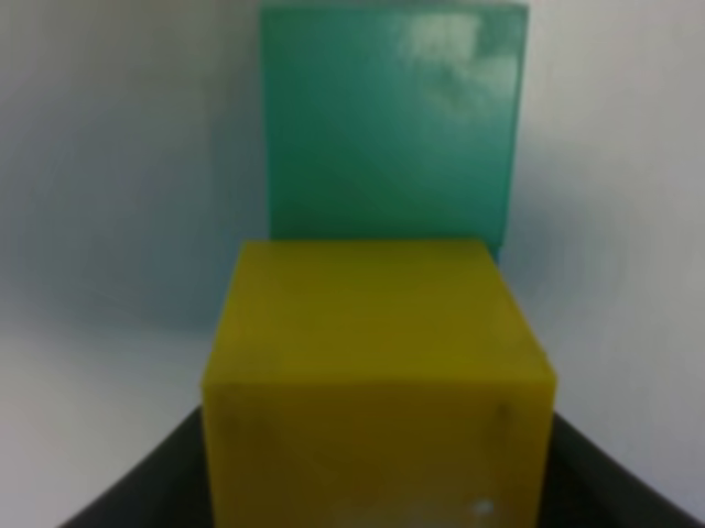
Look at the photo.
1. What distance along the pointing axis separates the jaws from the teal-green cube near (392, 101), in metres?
0.016 metres
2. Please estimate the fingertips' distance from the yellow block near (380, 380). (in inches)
1.4 inches
